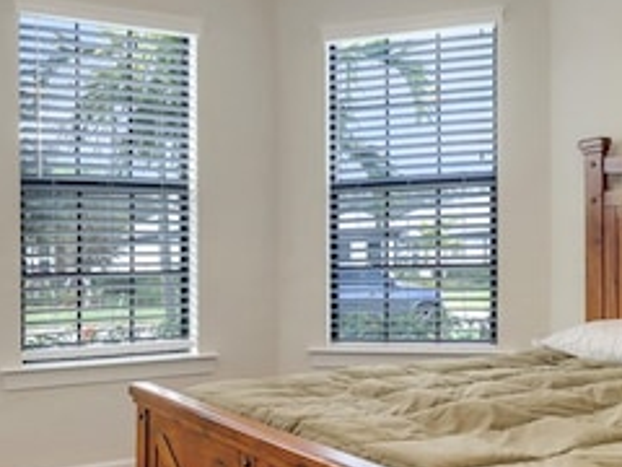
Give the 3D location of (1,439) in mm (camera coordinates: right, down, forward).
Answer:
(-1456, 968, 3670)

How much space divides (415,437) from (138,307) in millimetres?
2502

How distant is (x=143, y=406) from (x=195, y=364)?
1.56 m

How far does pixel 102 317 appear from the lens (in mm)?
4019

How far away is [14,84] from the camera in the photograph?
3.77 meters

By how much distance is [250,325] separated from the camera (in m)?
4.37

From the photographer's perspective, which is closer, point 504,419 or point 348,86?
point 504,419

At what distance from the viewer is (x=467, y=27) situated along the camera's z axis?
4.33 metres

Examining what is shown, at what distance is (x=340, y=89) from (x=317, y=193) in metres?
0.58

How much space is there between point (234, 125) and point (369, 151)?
0.74 meters

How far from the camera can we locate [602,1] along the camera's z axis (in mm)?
4029

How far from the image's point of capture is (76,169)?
395 centimetres

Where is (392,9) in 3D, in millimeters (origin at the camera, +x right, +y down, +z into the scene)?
(415, -1162, 4385)

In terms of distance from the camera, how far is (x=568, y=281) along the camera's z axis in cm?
410

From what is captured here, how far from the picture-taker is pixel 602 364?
3.14 meters

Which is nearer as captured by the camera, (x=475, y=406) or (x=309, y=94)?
(x=475, y=406)

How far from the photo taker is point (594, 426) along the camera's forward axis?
1990mm

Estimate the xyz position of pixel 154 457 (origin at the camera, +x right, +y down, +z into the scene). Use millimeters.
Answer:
(-517, 738, 2594)

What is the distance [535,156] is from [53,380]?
2.64 meters

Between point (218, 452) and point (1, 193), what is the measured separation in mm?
2087

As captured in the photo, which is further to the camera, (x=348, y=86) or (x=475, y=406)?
(x=348, y=86)
